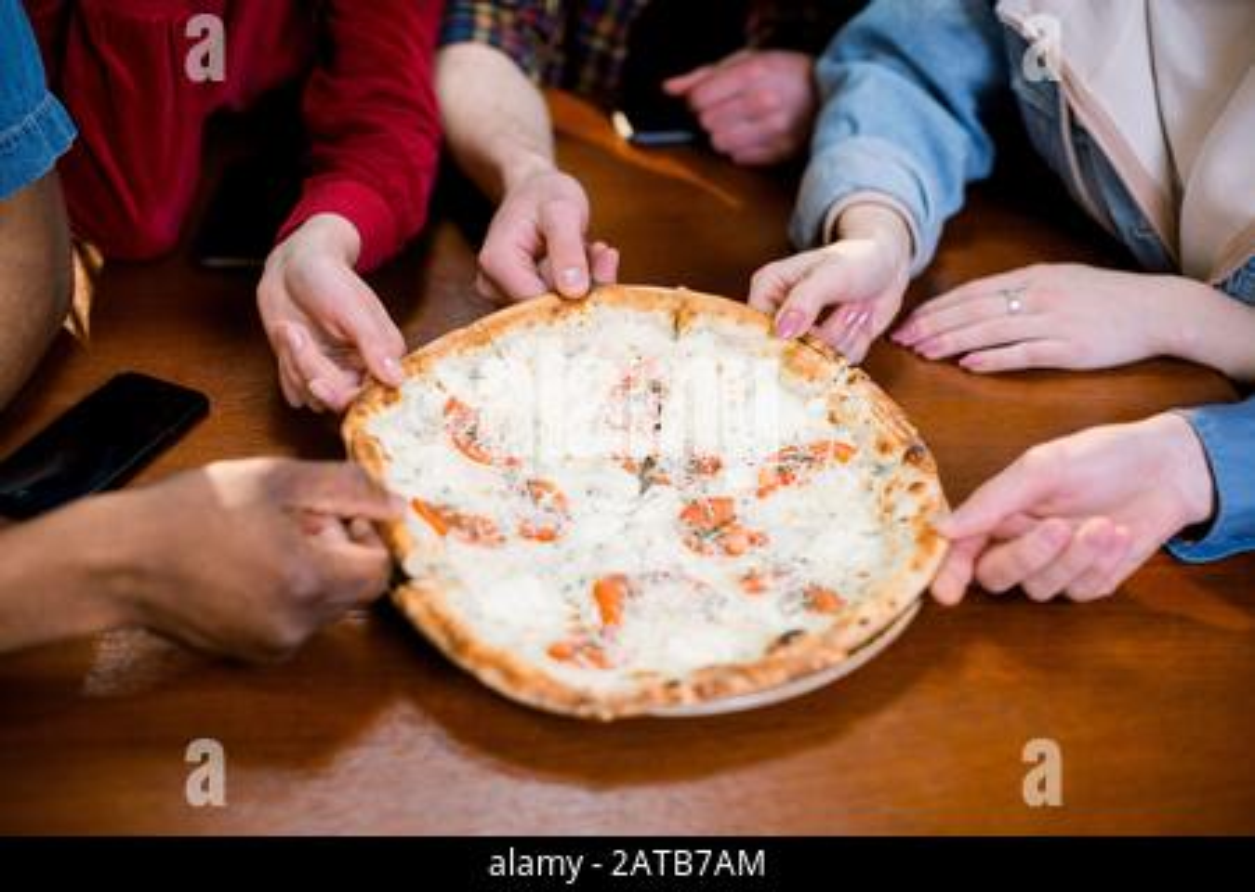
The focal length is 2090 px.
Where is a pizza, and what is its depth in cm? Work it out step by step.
Location: (645, 500)
Opposite edges: (350, 450), (941, 539)
Size in pixels = sqrt((941 - 350)**2 + (539 - 450)**2) = 598 px
Actual size ~ 30.5 cm
Distance from the camera = focal length * actual size / size in pixels = 2090 * 30.5 / 598 = 106.6 cm
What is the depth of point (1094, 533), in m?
1.016
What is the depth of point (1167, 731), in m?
0.993
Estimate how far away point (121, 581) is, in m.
0.938
